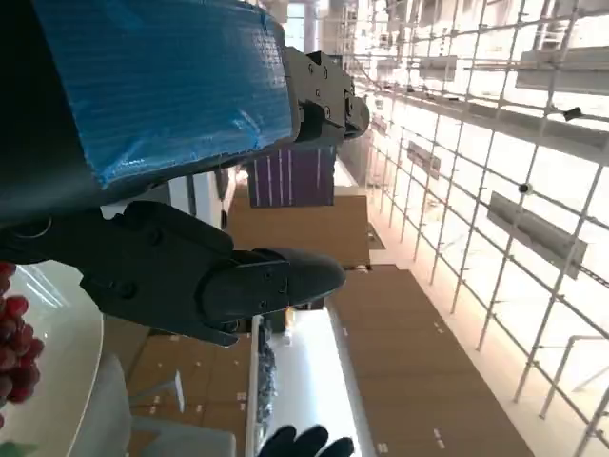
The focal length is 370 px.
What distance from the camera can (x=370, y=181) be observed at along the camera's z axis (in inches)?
210.62

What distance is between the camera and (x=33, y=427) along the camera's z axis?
1.177 ft

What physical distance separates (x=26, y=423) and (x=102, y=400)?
97.3 centimetres

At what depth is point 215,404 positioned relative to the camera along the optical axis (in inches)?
88.14

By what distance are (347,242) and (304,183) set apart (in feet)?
7.672

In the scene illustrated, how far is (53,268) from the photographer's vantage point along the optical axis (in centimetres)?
38.0

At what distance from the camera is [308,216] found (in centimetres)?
404.4

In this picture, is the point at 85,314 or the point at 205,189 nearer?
the point at 85,314

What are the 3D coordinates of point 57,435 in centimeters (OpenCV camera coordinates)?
(-24.1, 20.1, 36.3)

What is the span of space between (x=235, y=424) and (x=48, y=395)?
1993 mm

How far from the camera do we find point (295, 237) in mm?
3949

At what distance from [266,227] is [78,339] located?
3.589 metres

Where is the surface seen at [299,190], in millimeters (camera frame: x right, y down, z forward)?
(-18, -179, 1675)

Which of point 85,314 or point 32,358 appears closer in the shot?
point 32,358

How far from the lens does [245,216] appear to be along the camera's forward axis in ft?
13.231

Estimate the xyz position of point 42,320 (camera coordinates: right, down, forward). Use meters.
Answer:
(-0.278, 0.095, 0.393)

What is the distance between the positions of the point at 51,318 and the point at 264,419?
235.8 centimetres

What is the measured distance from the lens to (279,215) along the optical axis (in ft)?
13.256

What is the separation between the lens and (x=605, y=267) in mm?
2482

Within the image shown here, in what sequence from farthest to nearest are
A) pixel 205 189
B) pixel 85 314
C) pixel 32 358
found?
pixel 205 189
pixel 85 314
pixel 32 358

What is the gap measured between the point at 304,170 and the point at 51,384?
4.444ft

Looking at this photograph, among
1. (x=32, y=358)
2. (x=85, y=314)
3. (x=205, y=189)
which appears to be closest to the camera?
(x=32, y=358)

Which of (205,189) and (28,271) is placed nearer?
(28,271)
